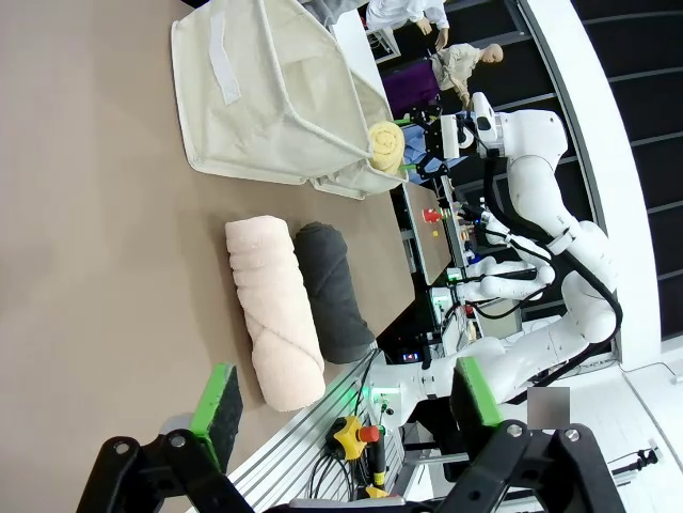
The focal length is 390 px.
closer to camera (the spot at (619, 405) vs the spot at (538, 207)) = The spot at (538, 207).
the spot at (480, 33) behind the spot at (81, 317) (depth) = 3.3 m.
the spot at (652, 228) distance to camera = 3.2 m.
